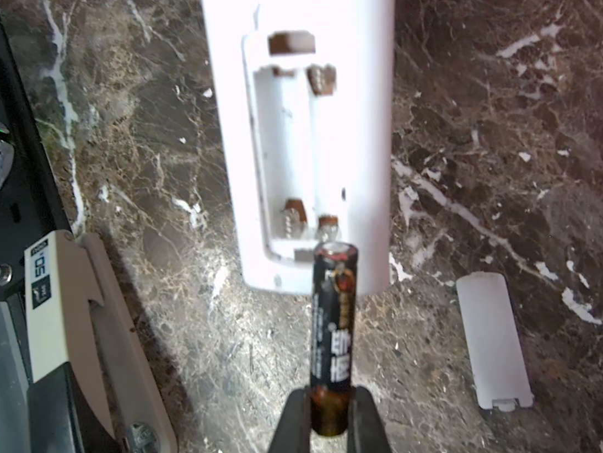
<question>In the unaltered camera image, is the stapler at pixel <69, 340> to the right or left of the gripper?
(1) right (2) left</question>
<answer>2</answer>
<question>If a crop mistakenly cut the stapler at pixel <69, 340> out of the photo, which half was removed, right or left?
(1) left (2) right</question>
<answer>1</answer>
